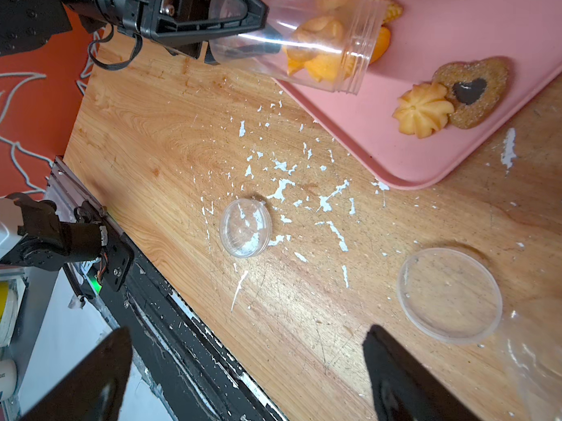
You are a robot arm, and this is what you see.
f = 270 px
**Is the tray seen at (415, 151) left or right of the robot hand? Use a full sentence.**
To reach the tray seen at (415, 151), the hand has to go right.

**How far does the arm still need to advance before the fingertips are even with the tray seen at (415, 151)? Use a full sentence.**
The tray seen at (415, 151) lies ahead of the gripper tips, along the gripper axis, by 16.3 cm.

